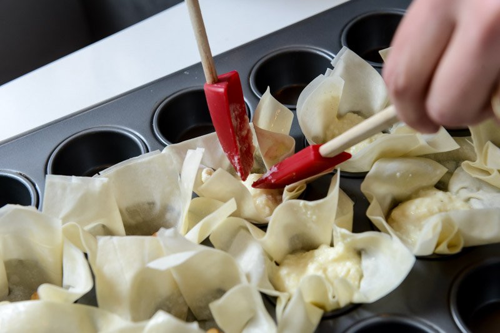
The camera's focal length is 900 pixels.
The wooden spatula handle at [360, 132] has a width of 0.7cm.
The true length of the empty muffin cup at [94, 151], not its pixel size, is 5.3cm.
In this image, the depth of the red spatula head at [232, 121] is roughly 43.8cm.
